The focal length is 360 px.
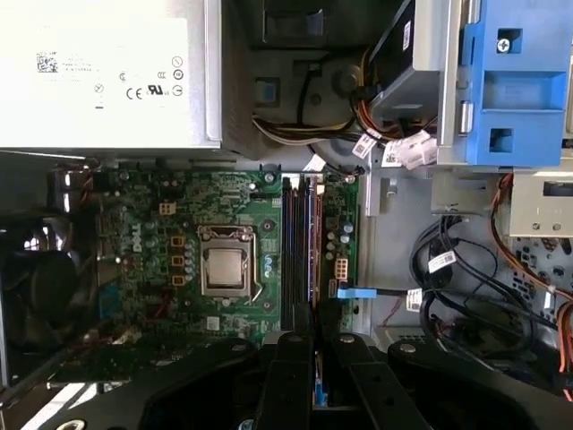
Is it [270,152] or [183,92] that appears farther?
[270,152]

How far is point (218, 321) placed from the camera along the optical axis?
33.5cm

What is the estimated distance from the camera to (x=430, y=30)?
6.43 inches

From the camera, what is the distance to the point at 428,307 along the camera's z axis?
295 millimetres

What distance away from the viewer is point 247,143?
263mm

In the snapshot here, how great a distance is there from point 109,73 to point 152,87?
2.2 centimetres

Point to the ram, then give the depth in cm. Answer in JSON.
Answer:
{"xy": [316, 228], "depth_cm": 30.6}

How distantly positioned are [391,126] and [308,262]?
136 millimetres

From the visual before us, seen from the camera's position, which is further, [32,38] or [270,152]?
[270,152]

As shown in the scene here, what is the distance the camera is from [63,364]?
0.289m

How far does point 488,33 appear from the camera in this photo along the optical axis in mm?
154

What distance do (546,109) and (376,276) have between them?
8.36 inches

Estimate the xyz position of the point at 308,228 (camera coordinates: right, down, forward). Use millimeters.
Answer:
(19, 9, 312)

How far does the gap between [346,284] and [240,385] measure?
22.1cm

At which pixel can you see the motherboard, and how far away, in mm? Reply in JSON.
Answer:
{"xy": [162, 233], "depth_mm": 326}

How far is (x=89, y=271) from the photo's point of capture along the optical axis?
27.1 centimetres

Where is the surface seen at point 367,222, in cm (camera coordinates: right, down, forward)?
(7.6, 0.4, 33.4)

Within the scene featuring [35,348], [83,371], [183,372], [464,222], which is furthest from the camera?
[464,222]

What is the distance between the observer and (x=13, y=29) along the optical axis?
16.9 centimetres
